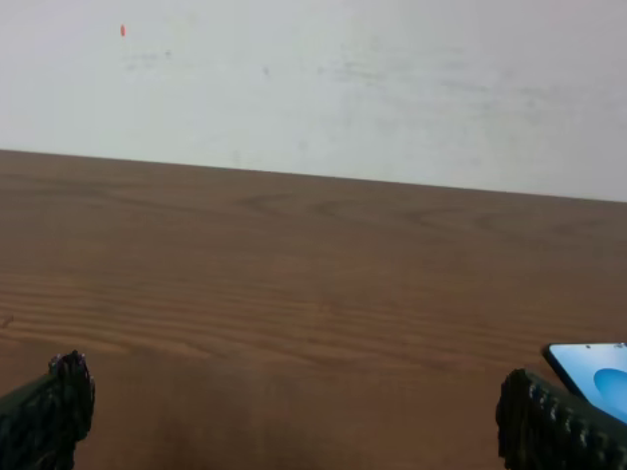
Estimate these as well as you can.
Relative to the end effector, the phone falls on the right.
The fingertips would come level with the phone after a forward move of 17.9 cm.
